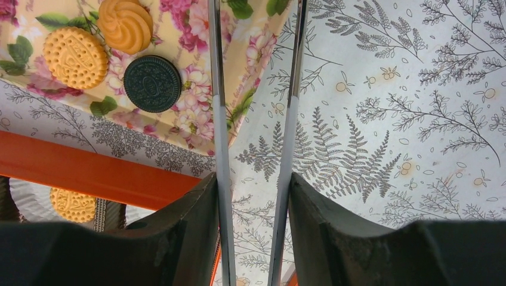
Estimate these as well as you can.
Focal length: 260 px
what side of the orange cookie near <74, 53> is the gripper on, horizontally speaking, in this image?
(1) left
(2) right
(2)
Looking at the picture, would you say the orange cookie is left or right of the floral tray near <253, 19>?
(1) right
(2) left
(2)
